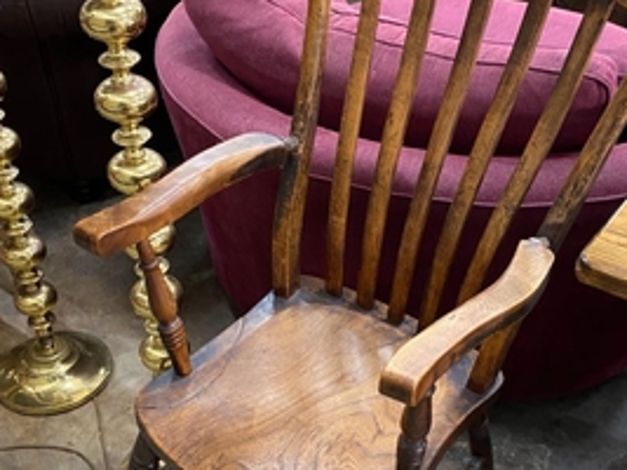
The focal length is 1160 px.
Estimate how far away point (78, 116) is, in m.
2.40
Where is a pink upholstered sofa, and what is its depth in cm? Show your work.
Location: (259, 78)
Edge pixels: (160, 31), (611, 210)
Size in pixels = √((611 - 160)² + (210 - 31)²) = 485 px
Real size ≈ 78.6 cm
Depth = focal length · real size / size in pixels = 1160 · 78.6 / 485 = 188.0 cm
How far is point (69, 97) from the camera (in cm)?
236.4
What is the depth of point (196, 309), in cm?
234.1
